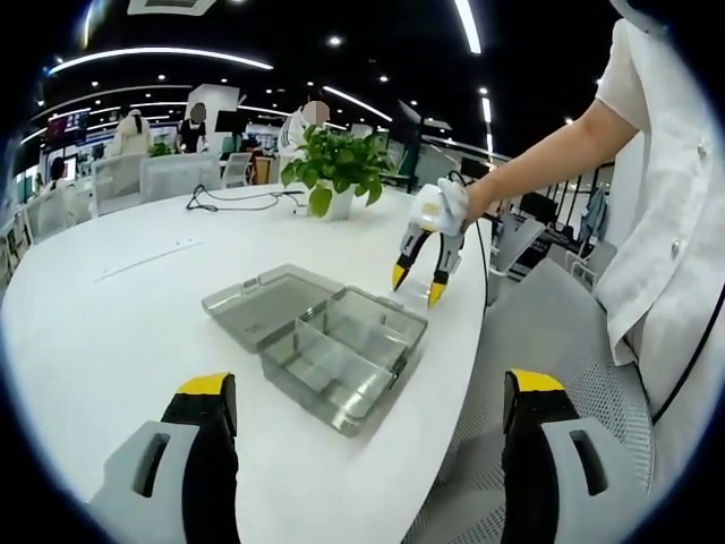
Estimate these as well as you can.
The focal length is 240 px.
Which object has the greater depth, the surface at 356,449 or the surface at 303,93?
the surface at 303,93
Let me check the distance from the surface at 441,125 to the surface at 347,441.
597.3cm
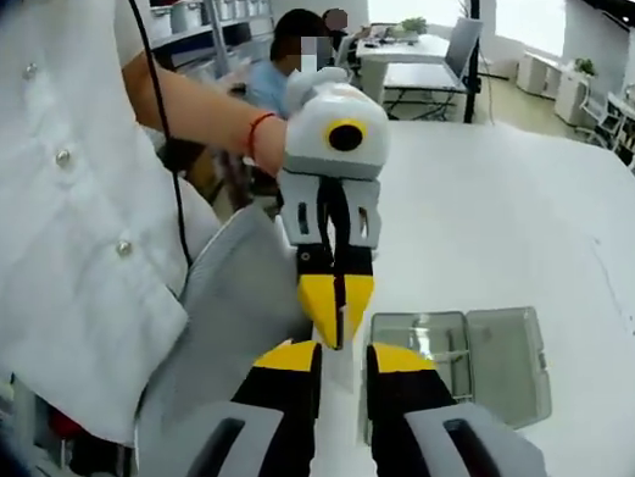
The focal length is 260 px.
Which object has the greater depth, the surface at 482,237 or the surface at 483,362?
the surface at 482,237
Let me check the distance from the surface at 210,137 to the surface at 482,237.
44.8cm
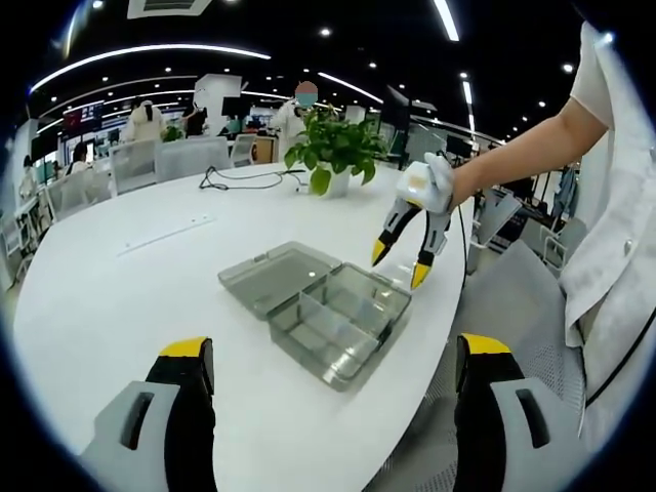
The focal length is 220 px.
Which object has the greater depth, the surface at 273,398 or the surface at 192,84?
the surface at 192,84
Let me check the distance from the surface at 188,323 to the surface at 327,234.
35.7cm
